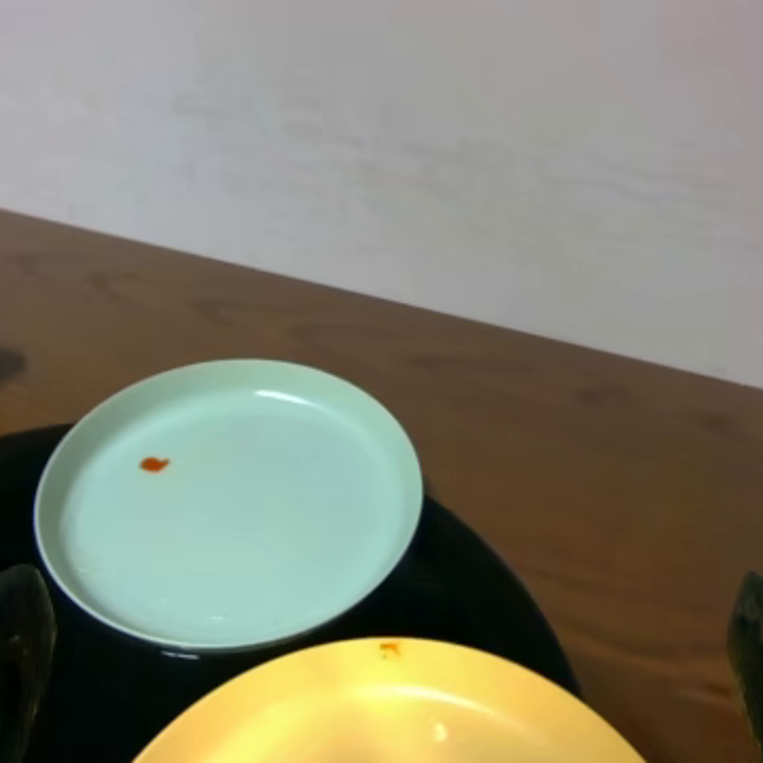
> Give me the fingertip distance to the yellow plate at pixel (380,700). [centimetres]
Roughly 18.8 cm
